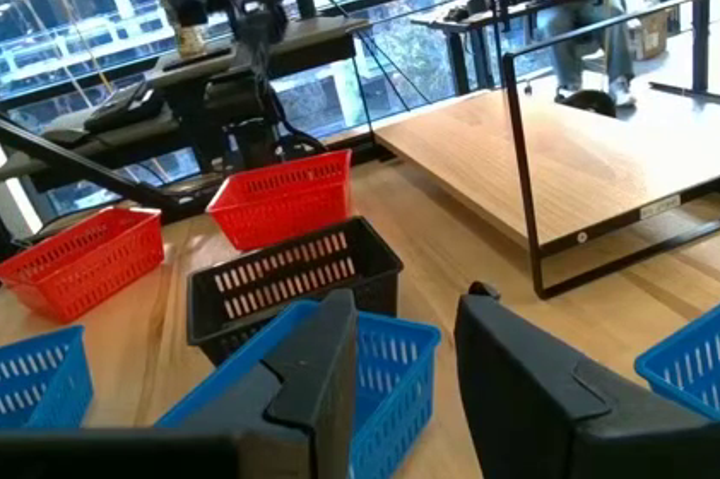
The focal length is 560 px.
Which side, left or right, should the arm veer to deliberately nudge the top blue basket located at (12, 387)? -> Left.
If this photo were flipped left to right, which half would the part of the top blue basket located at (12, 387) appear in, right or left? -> Right.
